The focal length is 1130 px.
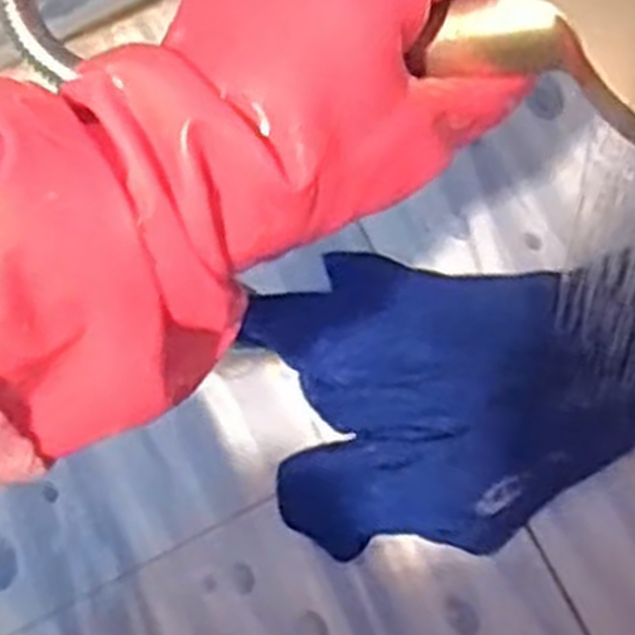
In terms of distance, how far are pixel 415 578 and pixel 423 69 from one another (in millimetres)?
336

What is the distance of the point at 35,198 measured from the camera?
0.887 ft

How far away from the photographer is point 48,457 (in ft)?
1.076

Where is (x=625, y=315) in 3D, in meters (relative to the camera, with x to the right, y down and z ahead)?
(0.164, -0.002, 0.598)

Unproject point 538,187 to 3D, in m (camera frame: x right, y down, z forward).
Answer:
(0.126, -0.074, 0.639)

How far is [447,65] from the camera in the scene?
1.088 feet

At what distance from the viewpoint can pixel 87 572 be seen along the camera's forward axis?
605 millimetres

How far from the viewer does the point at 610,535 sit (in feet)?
1.972

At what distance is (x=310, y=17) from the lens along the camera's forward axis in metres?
0.292

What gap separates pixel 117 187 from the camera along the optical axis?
28.1 centimetres

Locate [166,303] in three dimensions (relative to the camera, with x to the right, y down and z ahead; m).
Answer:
(-0.039, -0.004, 0.300)

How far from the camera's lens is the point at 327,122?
0.959 feet

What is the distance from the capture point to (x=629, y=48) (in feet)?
1.003
